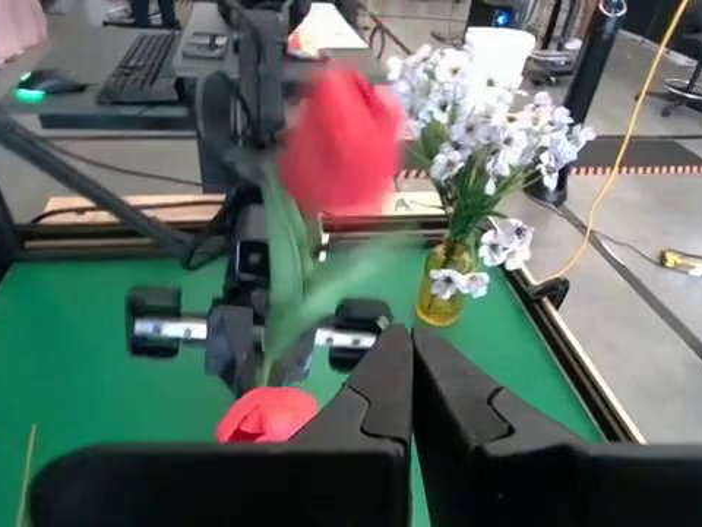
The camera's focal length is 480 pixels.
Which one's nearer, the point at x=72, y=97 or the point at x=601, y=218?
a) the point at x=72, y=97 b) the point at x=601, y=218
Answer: a) the point at x=72, y=97
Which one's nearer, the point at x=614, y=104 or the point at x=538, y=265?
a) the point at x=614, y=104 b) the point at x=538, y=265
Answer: b) the point at x=538, y=265
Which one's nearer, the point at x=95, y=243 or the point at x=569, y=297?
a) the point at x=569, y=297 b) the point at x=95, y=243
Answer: b) the point at x=95, y=243
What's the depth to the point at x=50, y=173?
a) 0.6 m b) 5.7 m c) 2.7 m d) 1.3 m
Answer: a) 0.6 m
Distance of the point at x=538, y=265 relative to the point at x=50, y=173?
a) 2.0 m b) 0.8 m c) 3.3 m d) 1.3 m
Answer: a) 2.0 m
